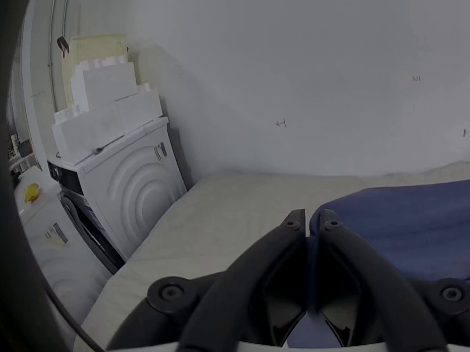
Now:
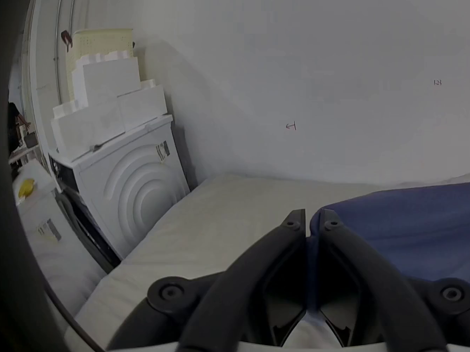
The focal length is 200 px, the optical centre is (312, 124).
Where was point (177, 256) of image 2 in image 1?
[181, 249]
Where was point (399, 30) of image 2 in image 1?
[380, 32]
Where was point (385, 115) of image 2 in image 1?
[369, 110]
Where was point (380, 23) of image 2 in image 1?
[361, 25]
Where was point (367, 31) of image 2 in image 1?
[349, 33]
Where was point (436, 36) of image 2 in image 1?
[415, 36]
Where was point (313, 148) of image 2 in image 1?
[302, 144]
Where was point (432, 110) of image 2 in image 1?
[413, 105]
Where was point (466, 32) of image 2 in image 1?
[444, 31]
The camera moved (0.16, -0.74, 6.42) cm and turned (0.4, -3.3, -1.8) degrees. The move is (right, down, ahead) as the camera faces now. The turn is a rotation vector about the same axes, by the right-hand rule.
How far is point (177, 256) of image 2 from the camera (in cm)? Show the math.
Match in image 1: (181, 249)
Lens distortion: too large to triangulate
Estimated depth ≈ 43.8 cm
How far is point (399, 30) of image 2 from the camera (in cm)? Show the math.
Match in image 1: (380, 32)
Lens distortion: too large to triangulate
Estimated depth ≈ 69.7 cm
